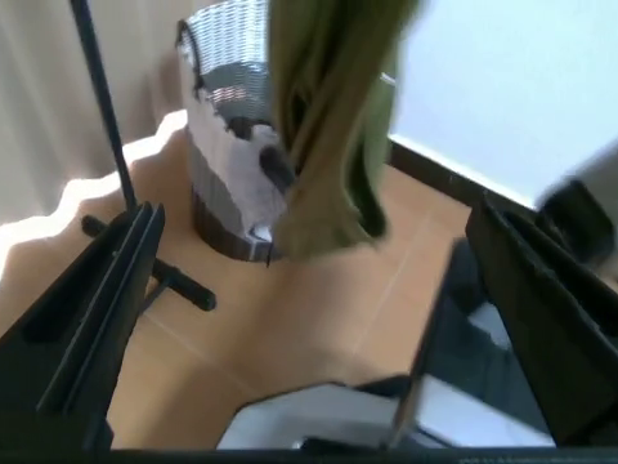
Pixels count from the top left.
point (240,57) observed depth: 98.4 cm
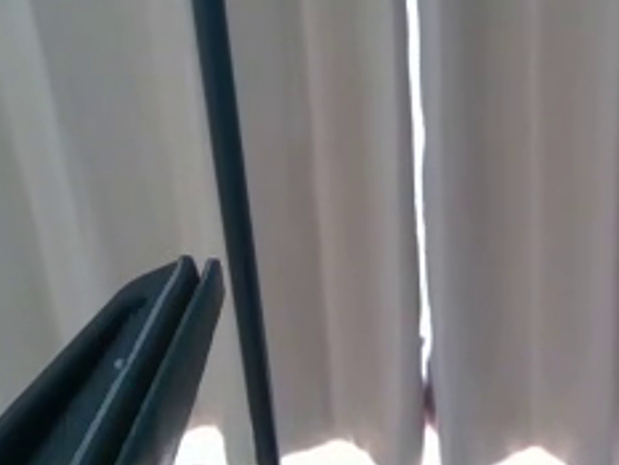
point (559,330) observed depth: 97.7 cm
